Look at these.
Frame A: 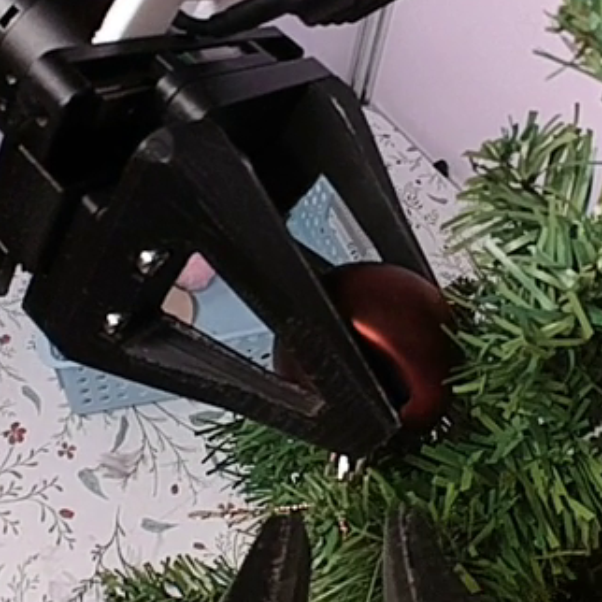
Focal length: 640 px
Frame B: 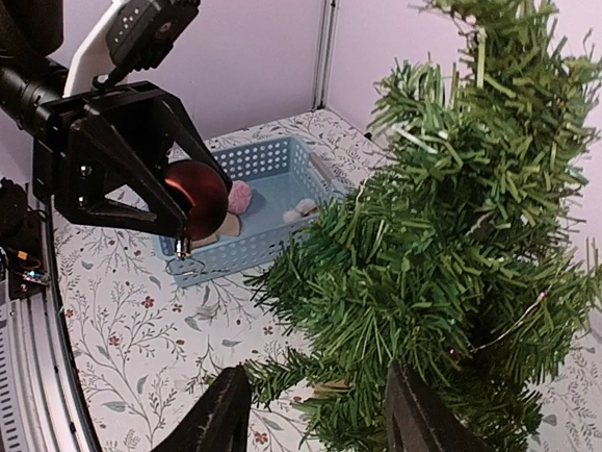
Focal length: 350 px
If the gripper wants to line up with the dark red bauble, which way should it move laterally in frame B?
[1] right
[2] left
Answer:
2
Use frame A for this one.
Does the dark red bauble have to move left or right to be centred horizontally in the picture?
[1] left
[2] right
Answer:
1
